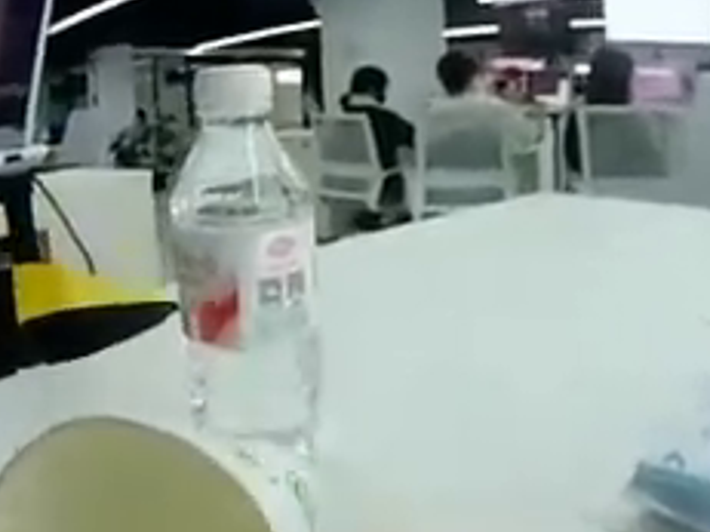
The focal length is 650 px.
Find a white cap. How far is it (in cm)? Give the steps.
Location: (238, 90)
Edges: (195, 92), (272, 92)
Span in pixels = 272 - 195 = 77 px
Physical span ≈ 3.2 cm
Distance from the camera = focal length * physical span / span in pixels = 650 * 3.2 / 77 = 27.0 cm
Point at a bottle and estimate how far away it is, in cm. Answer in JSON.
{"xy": [238, 207], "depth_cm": 25.5}
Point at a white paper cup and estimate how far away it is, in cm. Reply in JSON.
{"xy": [109, 499], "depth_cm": 12.8}
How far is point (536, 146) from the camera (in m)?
3.186
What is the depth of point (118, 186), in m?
1.942
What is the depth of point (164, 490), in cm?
12.4
